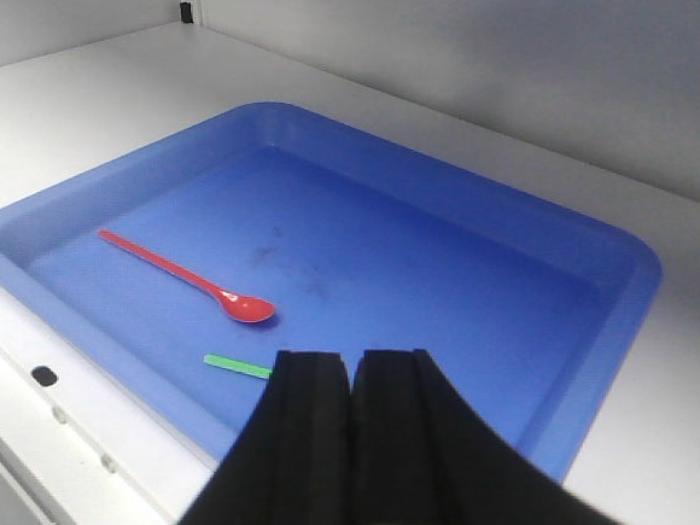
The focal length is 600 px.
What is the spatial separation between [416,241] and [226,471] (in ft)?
1.04

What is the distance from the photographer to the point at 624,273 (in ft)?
1.14

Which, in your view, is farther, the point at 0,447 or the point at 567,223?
the point at 567,223

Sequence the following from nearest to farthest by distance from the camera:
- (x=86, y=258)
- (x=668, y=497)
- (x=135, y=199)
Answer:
(x=668, y=497) < (x=86, y=258) < (x=135, y=199)

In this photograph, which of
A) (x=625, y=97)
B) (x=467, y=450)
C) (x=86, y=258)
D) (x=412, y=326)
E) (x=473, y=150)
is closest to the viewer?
(x=467, y=450)

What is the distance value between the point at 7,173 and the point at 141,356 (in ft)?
0.74

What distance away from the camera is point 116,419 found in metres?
0.28

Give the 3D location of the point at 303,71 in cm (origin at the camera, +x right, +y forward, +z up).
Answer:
(-4.9, 62.7, 20.3)

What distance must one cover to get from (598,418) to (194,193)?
0.29 metres

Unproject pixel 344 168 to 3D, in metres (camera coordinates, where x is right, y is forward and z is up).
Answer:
(-0.004, 0.453, 0.072)

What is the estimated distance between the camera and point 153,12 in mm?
699

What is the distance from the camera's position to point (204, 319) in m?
0.33

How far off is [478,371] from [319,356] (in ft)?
0.69

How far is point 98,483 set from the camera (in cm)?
26.1

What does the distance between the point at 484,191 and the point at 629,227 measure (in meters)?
0.12

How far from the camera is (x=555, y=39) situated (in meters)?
0.47

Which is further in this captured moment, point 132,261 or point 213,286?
point 132,261

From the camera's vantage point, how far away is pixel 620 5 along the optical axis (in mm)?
432

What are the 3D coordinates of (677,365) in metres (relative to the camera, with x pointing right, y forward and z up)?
(0.175, 0.323, -0.055)

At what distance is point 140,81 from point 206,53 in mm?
97

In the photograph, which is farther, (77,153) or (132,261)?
(77,153)

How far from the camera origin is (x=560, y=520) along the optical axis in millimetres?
69

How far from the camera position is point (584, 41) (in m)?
0.46
